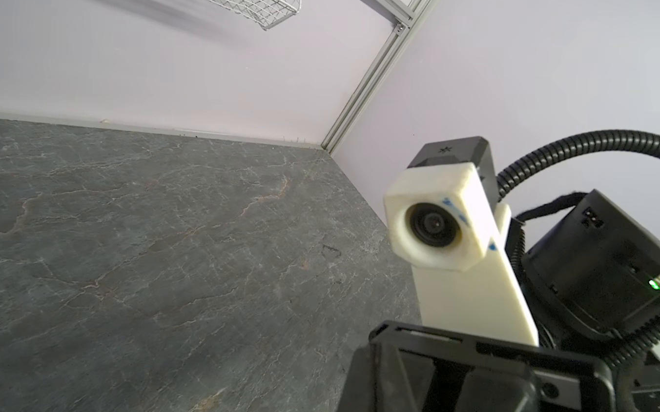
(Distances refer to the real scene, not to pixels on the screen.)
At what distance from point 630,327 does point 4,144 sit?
0.618 meters

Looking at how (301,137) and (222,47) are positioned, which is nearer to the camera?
(222,47)

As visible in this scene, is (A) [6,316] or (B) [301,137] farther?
(B) [301,137]

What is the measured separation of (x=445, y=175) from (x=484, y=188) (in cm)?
1.5

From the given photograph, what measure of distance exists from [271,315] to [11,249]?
0.894 feet

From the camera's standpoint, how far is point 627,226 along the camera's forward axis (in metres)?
0.147

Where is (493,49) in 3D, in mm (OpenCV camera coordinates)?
(366, -328, 671)

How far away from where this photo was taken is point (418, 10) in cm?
75.1

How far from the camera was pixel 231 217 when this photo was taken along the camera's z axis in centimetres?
55.2

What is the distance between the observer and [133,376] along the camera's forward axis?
0.347 m

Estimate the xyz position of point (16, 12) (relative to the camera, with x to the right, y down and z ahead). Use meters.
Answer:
(-0.367, -0.216, 0.422)

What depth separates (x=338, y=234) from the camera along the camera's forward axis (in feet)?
2.227

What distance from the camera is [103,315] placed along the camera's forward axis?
369 mm

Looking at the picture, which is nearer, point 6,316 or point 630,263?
point 630,263

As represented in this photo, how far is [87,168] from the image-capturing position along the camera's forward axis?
47.5 cm

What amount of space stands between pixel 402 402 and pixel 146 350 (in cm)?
36.4

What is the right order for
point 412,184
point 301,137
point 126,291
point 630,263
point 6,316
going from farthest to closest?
point 301,137, point 126,291, point 6,316, point 630,263, point 412,184

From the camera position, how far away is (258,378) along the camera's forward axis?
40.4cm

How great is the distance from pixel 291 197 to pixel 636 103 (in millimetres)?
668

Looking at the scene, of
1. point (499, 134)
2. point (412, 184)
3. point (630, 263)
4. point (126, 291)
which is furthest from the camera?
point (499, 134)

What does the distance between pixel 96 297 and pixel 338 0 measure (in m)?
0.607

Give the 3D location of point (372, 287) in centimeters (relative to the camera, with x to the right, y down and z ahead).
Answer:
(8.4, 14.0, 62.2)

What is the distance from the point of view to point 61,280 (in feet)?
1.215
